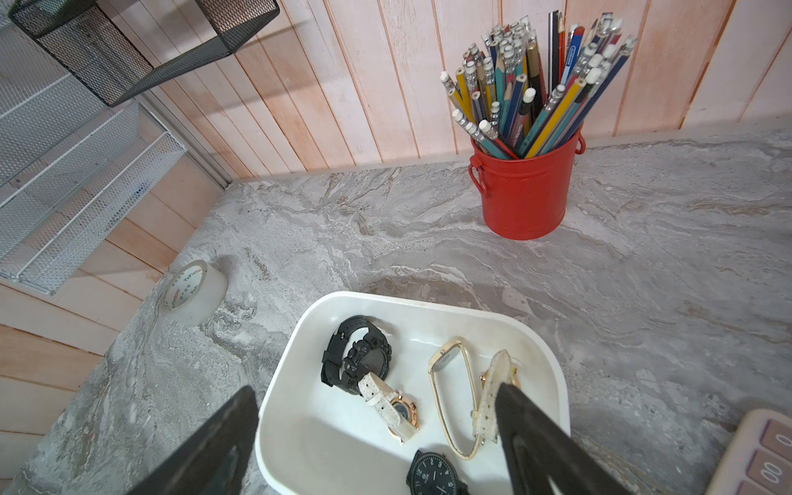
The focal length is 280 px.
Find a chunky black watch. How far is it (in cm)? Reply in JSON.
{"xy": [367, 358], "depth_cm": 27.6}
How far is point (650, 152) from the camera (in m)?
0.329
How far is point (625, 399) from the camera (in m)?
0.222
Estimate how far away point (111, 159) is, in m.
0.536
